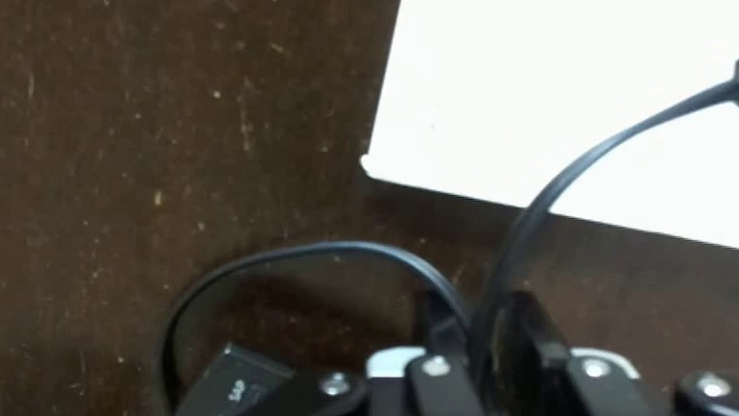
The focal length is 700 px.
Which has more distance from the camera: pixel (612, 193) or pixel (537, 320)?

Pixel (612, 193) lies farther out.

From this vantage point, how far off is pixel (226, 34)? Answer in mm.

Somewhere near 163 millimeters.

In this picture, how far from the camera is pixel (322, 127)? Answer in mm.

About 171 millimeters from the camera.

More than 96 millimeters between the camera and pixel (614, 44)? (yes/no)

Yes.

Taking depth into account, what's the distance between pixel (226, 34) and pixel (614, 44)? Answer in mm.

Just about 88 millimeters.

